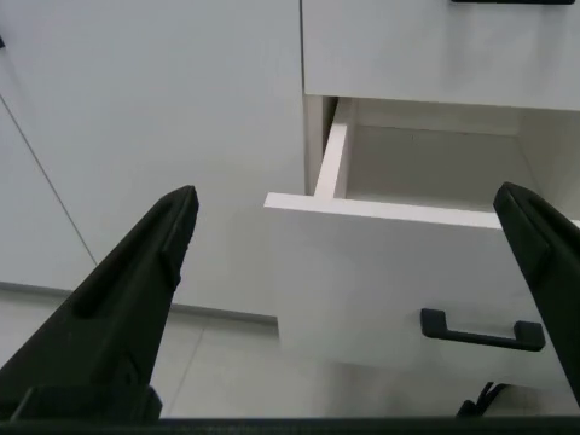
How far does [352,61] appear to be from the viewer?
40.3 cm

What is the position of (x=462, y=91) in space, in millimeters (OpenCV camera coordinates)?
(178, -131, 398)

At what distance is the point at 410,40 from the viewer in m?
0.379

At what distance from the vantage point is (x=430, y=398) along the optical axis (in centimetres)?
66.5

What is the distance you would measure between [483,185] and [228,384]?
54.5 cm

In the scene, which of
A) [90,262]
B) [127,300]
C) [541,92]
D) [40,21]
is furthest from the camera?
[90,262]

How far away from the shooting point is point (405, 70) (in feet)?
1.305

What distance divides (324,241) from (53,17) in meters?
0.383

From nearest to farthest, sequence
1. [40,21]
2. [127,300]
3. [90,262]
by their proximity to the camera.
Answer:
[127,300]
[40,21]
[90,262]

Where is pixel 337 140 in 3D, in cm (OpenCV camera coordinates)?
(5.2, -8.4, 43.2)

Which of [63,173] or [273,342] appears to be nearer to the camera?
[63,173]

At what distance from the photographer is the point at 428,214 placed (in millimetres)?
287

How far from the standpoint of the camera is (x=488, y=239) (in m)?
0.281

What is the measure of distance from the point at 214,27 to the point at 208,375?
1.890 ft

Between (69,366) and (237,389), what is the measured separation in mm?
690

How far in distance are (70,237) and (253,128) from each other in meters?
0.403

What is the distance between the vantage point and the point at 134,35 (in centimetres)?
43.4

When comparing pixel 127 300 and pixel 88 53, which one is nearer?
pixel 127 300

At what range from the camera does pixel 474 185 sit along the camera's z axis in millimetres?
575

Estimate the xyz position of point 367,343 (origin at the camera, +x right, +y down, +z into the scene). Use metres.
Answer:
(0.079, 0.128, 0.394)

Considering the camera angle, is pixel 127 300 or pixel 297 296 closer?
pixel 127 300

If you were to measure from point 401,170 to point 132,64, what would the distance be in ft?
1.289

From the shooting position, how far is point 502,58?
37.1 cm
